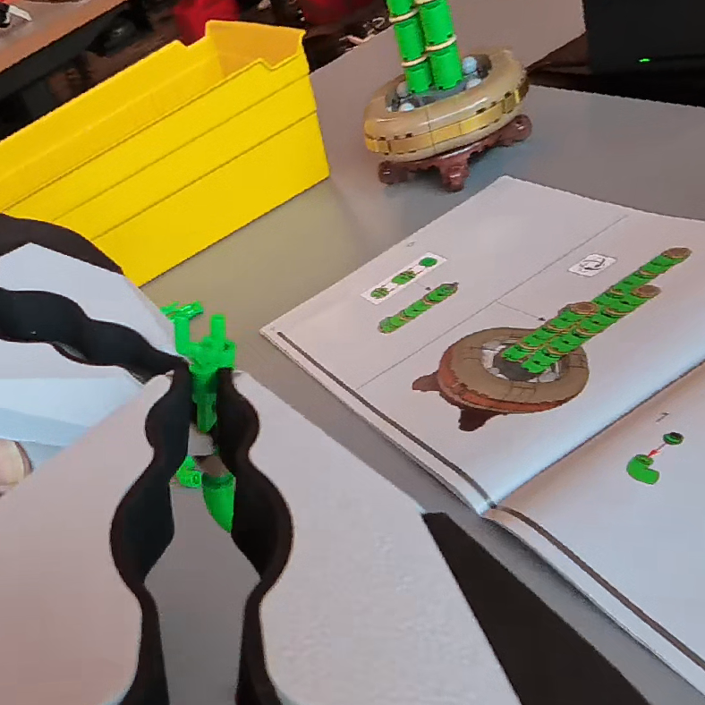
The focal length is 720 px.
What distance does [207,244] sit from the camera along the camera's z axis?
541mm

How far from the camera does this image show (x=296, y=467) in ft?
0.338

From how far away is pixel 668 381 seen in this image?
0.998ft

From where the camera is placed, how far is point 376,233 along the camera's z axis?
0.477 metres

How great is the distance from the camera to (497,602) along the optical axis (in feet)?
0.275

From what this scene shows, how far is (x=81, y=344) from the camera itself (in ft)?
0.620

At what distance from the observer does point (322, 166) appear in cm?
56.5
